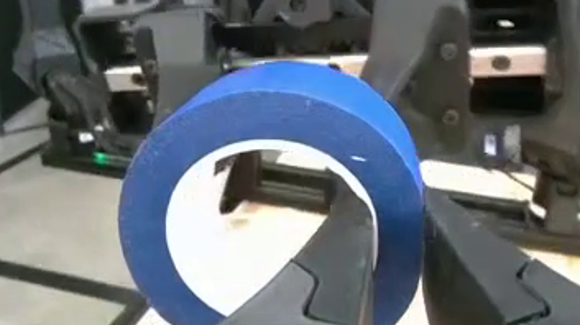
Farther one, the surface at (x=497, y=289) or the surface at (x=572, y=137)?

The surface at (x=572, y=137).

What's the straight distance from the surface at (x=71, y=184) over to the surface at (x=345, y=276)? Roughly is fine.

Approximately 259 cm.

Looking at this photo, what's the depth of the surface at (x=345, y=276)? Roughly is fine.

Approximately 7 cm.

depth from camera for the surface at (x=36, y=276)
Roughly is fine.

Approximately 190 cm.

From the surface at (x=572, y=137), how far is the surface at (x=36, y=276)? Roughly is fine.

Approximately 184 cm.

